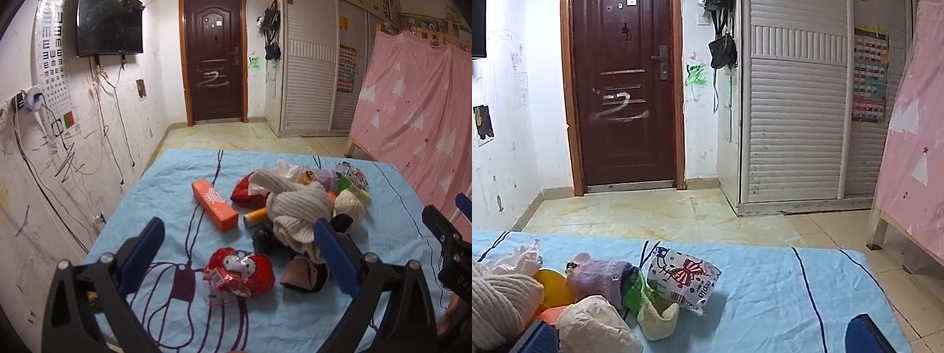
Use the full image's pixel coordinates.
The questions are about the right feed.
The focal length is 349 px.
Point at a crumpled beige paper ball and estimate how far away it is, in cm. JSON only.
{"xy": [597, 340], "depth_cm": 20.8}
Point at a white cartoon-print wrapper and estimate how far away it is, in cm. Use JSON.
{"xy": [685, 278], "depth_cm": 28.2}
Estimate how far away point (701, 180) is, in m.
2.828
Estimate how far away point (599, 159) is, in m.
2.665
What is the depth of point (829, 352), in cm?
24.0
